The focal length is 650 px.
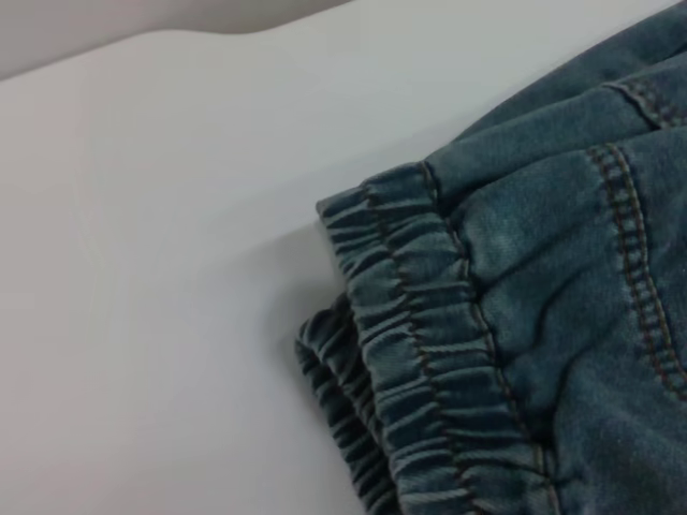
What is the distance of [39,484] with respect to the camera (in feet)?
0.696

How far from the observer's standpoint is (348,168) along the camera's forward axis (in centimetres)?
26.2

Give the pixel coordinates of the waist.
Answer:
[429, 354]

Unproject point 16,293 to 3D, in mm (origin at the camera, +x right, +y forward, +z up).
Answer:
(-120, 248, -12)

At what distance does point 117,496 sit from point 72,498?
14 mm

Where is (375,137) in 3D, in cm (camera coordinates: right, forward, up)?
(1.6, 26.9, 5.1)

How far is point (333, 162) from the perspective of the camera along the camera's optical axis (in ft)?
0.869

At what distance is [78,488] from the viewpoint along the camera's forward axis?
21.1 centimetres

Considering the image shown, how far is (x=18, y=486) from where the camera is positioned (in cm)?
21.2

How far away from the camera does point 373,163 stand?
263mm

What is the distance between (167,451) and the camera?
0.702 feet

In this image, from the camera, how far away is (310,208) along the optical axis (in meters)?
0.255
